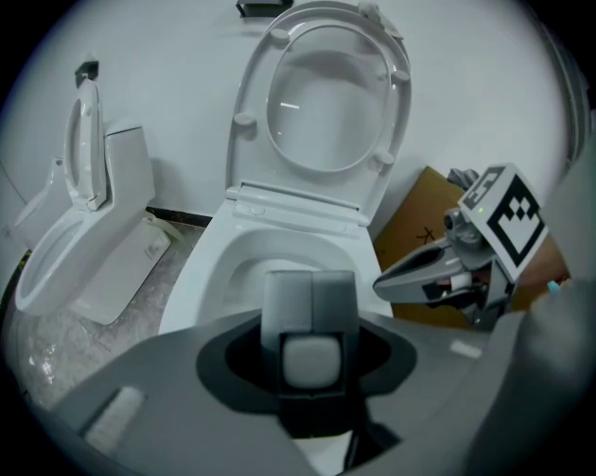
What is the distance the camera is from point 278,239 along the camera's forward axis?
0.325 m

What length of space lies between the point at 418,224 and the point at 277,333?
697mm

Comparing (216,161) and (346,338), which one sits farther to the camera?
(216,161)

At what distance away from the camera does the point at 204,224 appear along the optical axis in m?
0.773

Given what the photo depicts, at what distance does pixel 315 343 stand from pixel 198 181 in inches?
31.75

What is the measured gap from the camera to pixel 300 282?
0.086 metres

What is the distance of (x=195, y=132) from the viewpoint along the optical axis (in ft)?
1.459

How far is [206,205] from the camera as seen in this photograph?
0.693 metres

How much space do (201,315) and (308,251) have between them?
256 millimetres

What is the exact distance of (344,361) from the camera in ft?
0.214

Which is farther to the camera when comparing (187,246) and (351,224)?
(187,246)

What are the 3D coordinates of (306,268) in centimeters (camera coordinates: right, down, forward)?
(2.3, 8.7, 39.7)

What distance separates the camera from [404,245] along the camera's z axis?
0.575 m

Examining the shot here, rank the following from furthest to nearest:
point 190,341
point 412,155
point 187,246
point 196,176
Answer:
point 196,176 → point 412,155 → point 187,246 → point 190,341

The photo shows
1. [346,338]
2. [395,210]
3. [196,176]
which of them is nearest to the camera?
[346,338]

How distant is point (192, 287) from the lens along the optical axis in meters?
0.174

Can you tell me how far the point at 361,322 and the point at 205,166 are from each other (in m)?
0.765

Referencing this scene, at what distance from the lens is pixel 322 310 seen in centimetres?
7.8

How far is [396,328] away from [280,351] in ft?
0.221

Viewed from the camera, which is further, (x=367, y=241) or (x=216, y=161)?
(x=216, y=161)

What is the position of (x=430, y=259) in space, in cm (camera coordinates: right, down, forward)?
(16.3, 2.7, 13.6)

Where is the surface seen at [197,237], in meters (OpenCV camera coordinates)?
(-0.588, -0.002, 0.739)

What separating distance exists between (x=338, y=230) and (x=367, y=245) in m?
0.083
